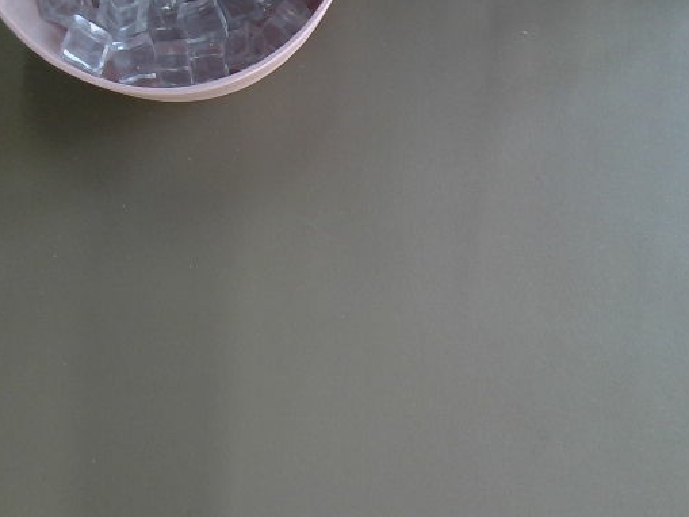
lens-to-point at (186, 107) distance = 410 mm
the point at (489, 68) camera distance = 422 mm
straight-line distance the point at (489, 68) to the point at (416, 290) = 155 mm
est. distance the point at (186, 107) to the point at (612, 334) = 319 mm
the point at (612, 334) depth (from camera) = 418 mm
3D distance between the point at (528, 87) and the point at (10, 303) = 368 mm
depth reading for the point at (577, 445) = 414 mm
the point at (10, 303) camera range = 399 mm
